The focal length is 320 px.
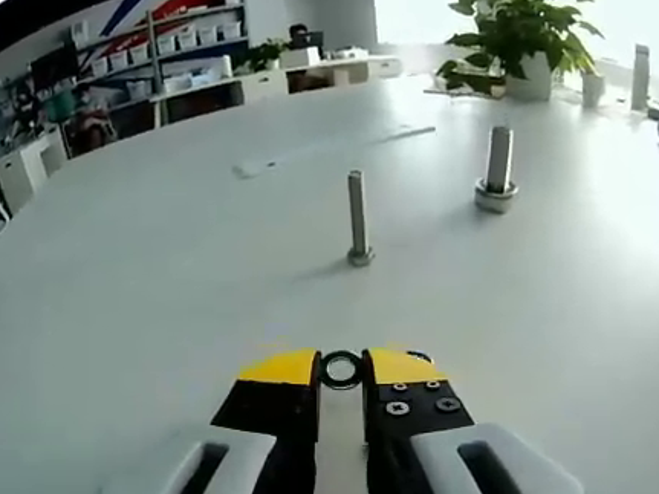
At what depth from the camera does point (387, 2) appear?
2.952 m

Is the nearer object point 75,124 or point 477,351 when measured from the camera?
point 477,351

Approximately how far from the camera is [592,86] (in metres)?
0.546

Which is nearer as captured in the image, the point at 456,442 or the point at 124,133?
the point at 456,442

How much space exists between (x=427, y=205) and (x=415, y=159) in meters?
0.106

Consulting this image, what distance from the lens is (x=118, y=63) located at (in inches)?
121.17

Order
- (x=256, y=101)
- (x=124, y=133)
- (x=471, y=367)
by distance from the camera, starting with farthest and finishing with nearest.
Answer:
(x=124, y=133), (x=256, y=101), (x=471, y=367)

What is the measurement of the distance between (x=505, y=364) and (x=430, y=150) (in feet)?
0.960

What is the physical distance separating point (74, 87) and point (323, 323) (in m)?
4.606

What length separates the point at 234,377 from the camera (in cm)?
14.1

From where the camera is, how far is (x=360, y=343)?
0.500 ft

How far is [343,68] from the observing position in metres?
2.737

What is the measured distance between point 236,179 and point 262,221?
11.4cm

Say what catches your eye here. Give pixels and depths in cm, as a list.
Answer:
- washer (341, 369): 11.7 cm

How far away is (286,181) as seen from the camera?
1.075 feet

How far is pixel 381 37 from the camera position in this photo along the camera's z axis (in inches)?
129.43

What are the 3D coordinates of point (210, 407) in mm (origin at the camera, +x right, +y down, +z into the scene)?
(-54, 75, 127)

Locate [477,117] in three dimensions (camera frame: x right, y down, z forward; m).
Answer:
(0.257, -0.217, 0.478)
